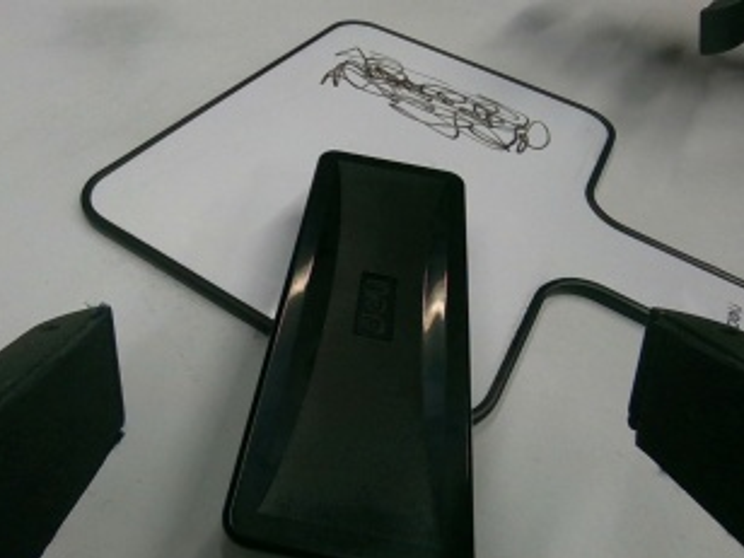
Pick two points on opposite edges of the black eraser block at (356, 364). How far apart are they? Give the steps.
Physical size ≈ 5.0 cm
Edge pixels: (264, 364), (467, 364)
Apparent size = 467 − 264 = 203 px
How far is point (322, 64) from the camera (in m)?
0.270
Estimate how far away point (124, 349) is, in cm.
15.7
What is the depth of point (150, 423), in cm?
14.3
